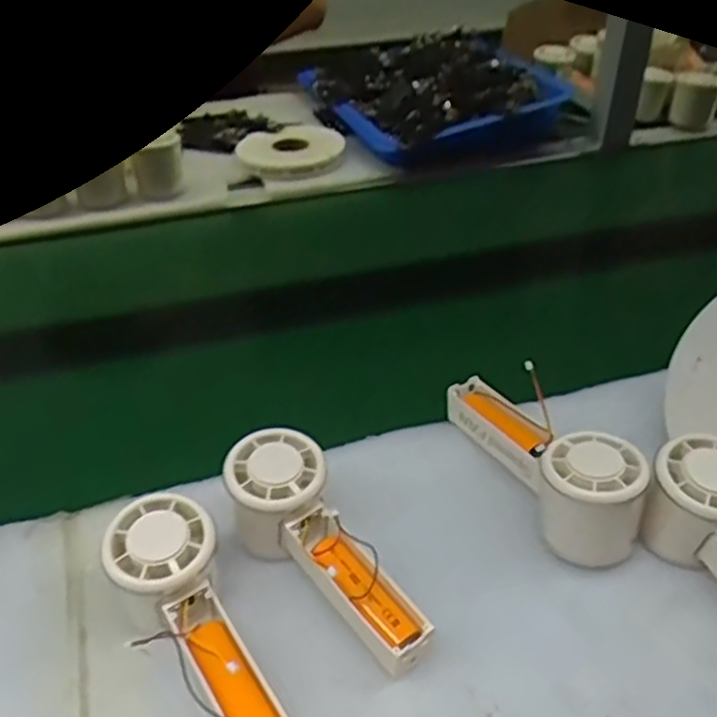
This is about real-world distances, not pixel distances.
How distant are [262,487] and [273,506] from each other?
0.014 m

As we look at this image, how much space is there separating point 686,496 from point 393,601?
0.167 m

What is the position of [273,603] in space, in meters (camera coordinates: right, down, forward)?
(-0.048, 0.139, 0.409)

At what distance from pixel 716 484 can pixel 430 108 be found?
593 mm

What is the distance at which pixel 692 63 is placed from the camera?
0.984 meters

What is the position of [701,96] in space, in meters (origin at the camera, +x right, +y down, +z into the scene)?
(0.418, -0.319, 0.880)

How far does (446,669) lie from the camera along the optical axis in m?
0.375

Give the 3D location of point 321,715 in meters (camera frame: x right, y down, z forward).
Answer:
(-0.018, 0.178, 0.360)

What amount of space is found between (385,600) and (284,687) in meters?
0.069

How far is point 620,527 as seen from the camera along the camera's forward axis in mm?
408

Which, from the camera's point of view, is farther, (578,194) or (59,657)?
(578,194)

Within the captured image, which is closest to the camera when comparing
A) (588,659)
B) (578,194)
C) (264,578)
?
(588,659)

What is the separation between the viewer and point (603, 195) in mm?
936

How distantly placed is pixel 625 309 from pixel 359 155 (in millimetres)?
453

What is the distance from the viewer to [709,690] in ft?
1.196

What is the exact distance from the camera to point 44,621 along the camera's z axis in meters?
0.407

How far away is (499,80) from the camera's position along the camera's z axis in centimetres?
85.6

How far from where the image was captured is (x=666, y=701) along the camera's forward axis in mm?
362

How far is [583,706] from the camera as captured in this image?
363 millimetres

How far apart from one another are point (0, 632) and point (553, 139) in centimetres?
81.1

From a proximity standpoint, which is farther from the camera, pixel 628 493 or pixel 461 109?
pixel 461 109

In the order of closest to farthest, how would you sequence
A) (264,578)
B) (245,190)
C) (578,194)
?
1. (264,578)
2. (245,190)
3. (578,194)
